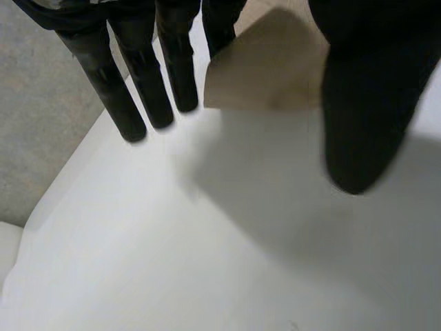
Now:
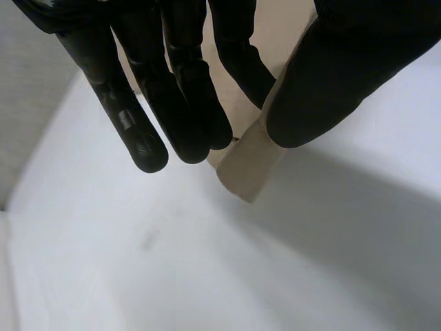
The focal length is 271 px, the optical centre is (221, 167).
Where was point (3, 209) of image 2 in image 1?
[21, 225]
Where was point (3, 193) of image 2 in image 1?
[24, 205]
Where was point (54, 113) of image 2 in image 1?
[96, 115]
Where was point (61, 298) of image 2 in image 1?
out of view
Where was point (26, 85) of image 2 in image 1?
[69, 78]
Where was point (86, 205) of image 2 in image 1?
[103, 257]
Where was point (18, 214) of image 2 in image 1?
[30, 238]
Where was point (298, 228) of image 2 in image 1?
out of view
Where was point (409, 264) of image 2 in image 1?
out of view
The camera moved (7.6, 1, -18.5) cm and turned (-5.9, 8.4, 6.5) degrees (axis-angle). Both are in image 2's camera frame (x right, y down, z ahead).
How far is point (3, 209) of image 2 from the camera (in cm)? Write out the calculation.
In image 1: (21, 225)
Lens distortion: small
With the camera's turn undone = (21, 225) rotated by (5.9, -8.4, -6.5) degrees = (-35, 229)
Parallax in x = -35 − 3 = -38 px
Pixels from centre = -35 − 221 = -256 px
Depth = (focal length × move right − pixels from centre × move ahead) / parallax = (271 × 7.6 − (-256) × (-18.5)) / (-38) = (2059.6 − 4736) / (-38) = -2676.4 / (-38) = 70.4 cm
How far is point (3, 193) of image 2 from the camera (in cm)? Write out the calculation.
In image 1: (24, 205)
Lens distortion: small
With the camera's turn undone = (24, 205) rotated by (5.9, -8.4, -6.5) degrees = (-36, 207)
Parallax in x = -36 − 3 = -39 px
Pixels from centre = -36 − 221 = -257 px
Depth = (focal length × move right − pixels from centre × move ahead) / parallax = (271 × 7.6 − (-257) × (-18.5)) / (-39) = (2059.6 − 4754.5) / (-39) = -2694.9 / (-39) = 69.1 cm
